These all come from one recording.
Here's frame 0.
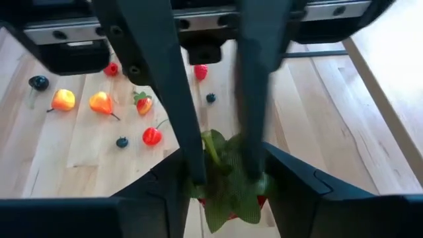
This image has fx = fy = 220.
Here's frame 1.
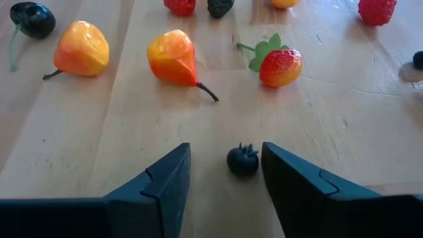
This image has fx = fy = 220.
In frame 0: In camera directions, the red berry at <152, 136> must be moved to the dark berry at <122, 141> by 42 mm left, 8 mm down and 5 mm forward.
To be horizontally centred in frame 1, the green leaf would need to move left.
